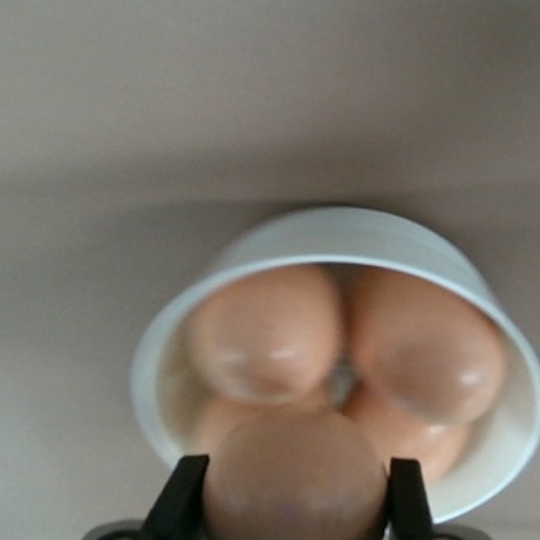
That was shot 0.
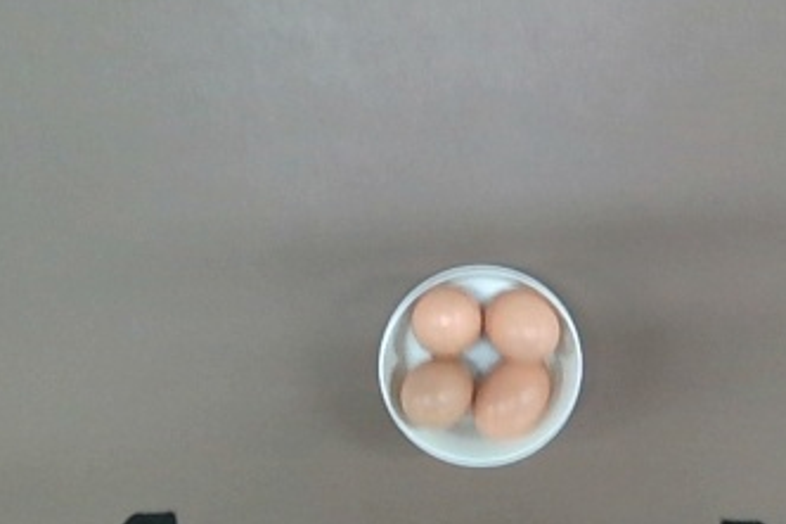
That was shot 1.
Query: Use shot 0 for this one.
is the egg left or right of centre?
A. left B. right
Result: B
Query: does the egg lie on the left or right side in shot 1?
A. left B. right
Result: B
